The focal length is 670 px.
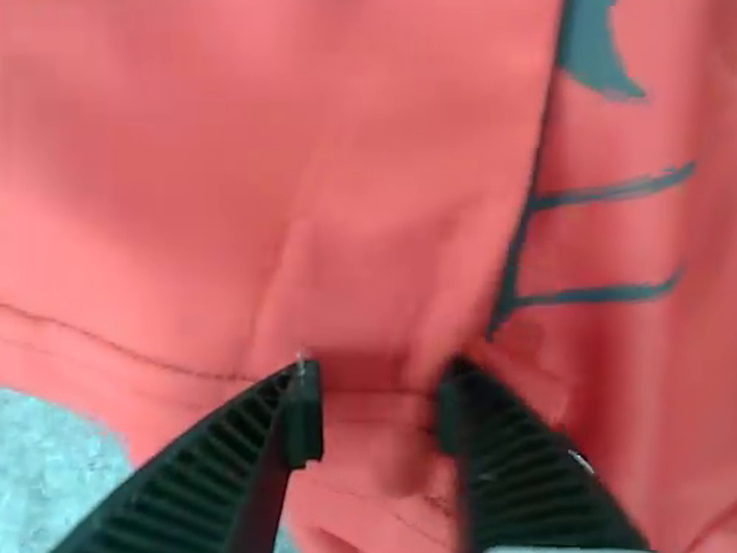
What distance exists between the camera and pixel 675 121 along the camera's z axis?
13.2cm

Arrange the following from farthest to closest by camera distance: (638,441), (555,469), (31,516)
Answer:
(31,516)
(638,441)
(555,469)

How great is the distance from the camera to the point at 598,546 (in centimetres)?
8.1

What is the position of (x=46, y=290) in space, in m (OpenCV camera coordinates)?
(-0.073, 0.003, 0.151)

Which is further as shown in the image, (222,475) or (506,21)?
(506,21)

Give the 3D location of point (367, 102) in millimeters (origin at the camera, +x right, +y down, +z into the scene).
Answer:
(0, -37, 142)

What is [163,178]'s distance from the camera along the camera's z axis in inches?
5.82

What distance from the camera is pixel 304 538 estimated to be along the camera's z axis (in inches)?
5.93

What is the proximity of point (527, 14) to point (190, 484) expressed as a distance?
0.11 metres

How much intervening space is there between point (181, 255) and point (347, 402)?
48 millimetres

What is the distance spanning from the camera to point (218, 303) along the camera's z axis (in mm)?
146

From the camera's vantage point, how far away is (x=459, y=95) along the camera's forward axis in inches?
5.49

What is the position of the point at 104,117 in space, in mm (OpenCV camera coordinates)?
(-59, -36, 149)

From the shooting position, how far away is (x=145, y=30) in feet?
0.49

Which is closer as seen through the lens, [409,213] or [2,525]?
[409,213]

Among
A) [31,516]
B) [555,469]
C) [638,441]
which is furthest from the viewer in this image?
[31,516]

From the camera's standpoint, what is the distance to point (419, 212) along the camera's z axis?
0.14 meters

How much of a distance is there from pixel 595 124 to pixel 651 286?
34mm

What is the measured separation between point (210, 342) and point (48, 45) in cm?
7.7

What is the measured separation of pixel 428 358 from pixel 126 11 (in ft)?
0.33

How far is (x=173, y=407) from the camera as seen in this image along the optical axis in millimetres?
146

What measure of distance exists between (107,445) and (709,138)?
0.479ft
